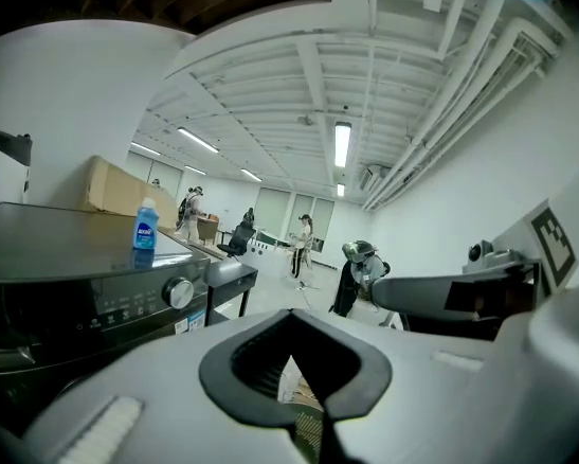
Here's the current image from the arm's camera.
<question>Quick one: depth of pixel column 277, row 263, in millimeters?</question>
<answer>3446 mm</answer>
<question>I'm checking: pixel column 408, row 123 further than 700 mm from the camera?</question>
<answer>yes</answer>
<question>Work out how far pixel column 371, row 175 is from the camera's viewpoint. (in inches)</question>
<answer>113.9 in</answer>
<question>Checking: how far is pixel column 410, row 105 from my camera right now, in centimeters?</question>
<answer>122.6 cm</answer>
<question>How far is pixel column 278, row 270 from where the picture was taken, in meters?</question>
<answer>3.437 m</answer>
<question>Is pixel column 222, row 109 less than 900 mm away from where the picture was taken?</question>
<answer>no</answer>
